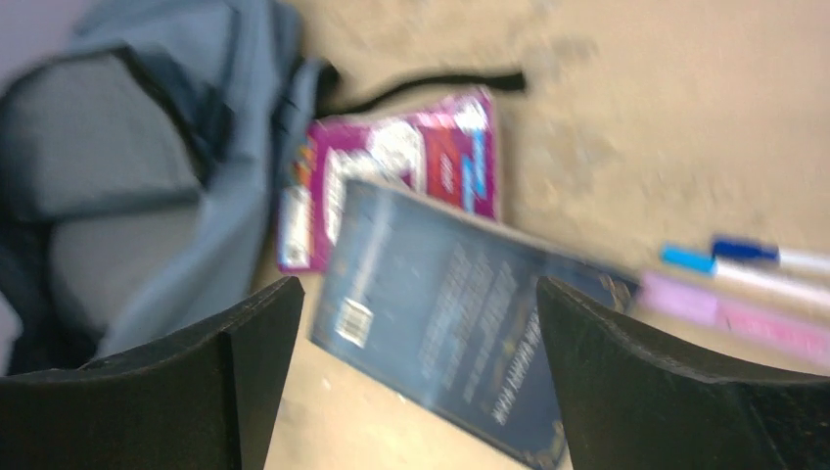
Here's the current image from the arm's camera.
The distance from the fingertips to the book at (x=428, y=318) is 15.8 cm.
